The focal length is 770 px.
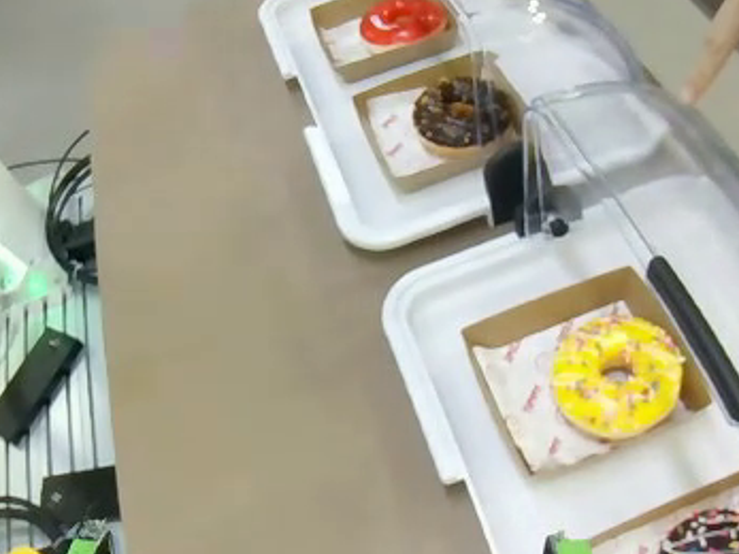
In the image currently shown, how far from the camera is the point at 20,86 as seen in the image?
2.686 m

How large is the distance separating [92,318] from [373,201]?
42.0 cm

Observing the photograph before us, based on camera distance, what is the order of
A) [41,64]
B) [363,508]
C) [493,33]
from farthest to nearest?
[41,64]
[493,33]
[363,508]

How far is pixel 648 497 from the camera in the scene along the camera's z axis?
49.3 centimetres

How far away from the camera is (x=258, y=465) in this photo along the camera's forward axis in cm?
57.8

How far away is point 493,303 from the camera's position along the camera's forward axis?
2.013 feet

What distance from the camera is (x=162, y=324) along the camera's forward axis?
68.4 centimetres

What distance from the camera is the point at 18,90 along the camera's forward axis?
2.666 m

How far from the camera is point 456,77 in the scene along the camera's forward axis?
2.406 feet

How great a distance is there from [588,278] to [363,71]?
1.122 feet

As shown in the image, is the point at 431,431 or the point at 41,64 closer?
the point at 431,431

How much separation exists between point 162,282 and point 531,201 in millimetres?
352

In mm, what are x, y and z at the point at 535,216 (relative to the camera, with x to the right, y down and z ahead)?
(129, -48, 590)

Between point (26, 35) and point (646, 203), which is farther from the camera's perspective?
point (26, 35)

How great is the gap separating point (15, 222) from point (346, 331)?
541 mm

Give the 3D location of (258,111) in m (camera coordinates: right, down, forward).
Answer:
(-0.119, -0.182, 0.829)

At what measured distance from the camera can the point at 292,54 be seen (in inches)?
33.38

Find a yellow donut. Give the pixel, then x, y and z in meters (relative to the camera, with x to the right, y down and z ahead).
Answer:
(614, 373), at (0.178, 0.067, 0.538)
